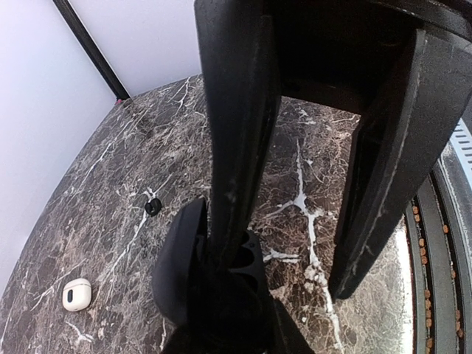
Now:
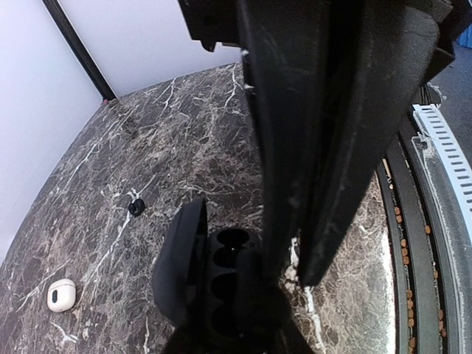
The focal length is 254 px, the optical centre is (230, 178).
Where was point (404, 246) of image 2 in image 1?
[422, 246]
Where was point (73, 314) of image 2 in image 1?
[88, 314]
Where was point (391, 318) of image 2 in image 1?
[409, 318]
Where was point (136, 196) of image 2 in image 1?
[152, 195]
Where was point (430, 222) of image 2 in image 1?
[448, 221]
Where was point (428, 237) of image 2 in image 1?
[445, 237]
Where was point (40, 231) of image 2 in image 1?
[55, 231]
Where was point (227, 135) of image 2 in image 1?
hidden
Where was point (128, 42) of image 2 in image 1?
[141, 42]
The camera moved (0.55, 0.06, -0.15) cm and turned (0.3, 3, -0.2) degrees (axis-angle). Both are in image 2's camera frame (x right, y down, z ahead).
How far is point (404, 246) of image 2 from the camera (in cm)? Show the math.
Same point in image 1: (422, 246)
Lens distortion: too large to triangulate
Estimated depth: about 19.8 cm
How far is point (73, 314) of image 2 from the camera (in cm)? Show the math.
Same point in image 1: (88, 314)
Lens distortion: too large to triangulate
Estimated depth: about 25.8 cm
